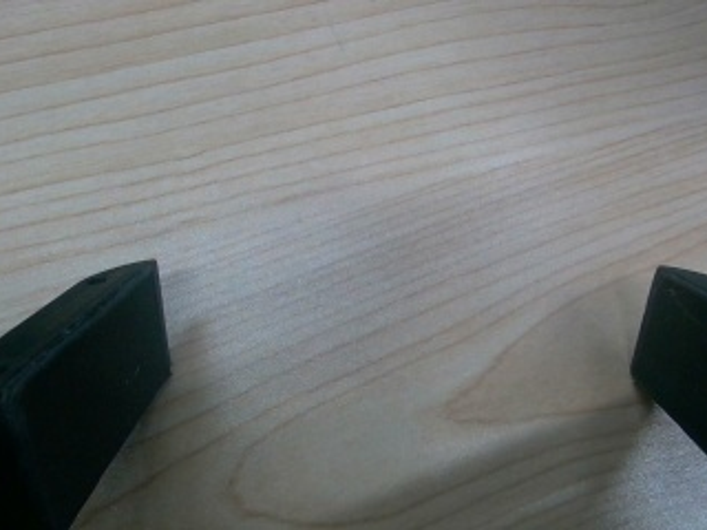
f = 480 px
Tell me the distance from the viewpoint to the spot at (451, 96).
Its depth is about 12.9 centimetres.
How far away does the spot at (573, 142) sit from the point where this was shot?
The depth is 12.3 centimetres.
For my depth test, please say which of the spot at (648, 60) and the spot at (606, 403) is the farther object.
The spot at (648, 60) is farther.
